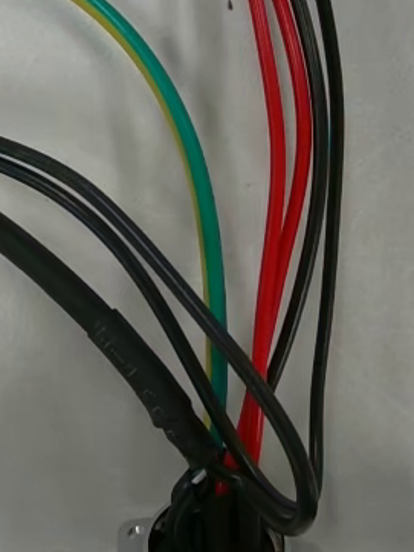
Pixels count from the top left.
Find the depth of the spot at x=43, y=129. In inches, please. 4.0 inches
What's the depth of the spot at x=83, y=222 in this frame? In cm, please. 10.1 centimetres
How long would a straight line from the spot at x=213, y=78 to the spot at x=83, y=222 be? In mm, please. 33 millimetres
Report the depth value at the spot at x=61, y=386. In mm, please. 105 millimetres
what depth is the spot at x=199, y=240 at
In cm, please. 10.3 centimetres
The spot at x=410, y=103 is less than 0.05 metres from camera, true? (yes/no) No
